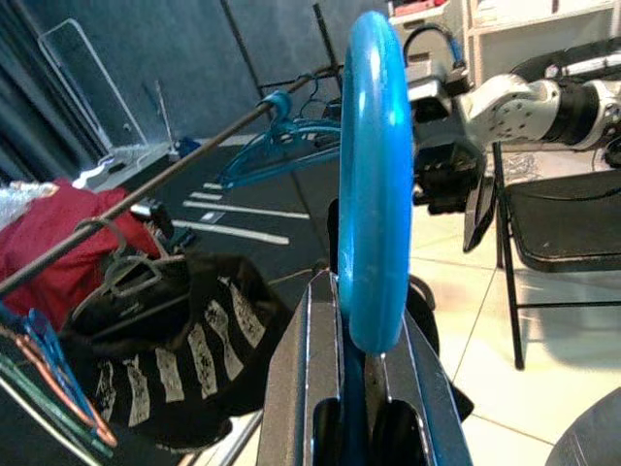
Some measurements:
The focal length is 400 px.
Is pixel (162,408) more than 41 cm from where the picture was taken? Yes.
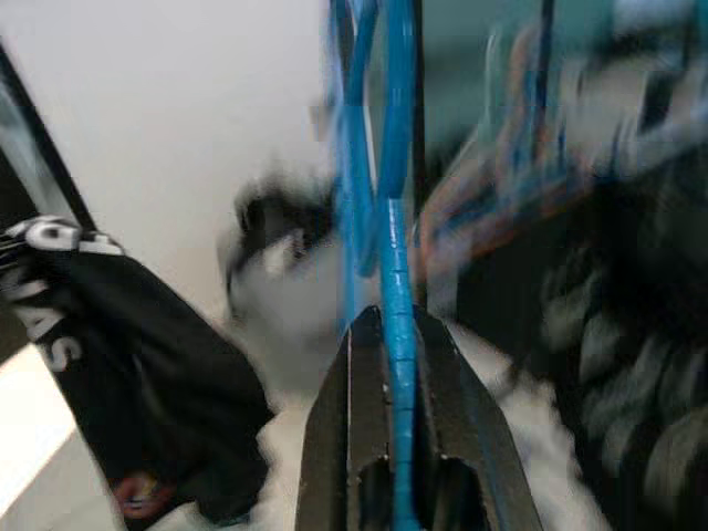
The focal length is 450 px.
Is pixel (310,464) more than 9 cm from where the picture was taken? No.
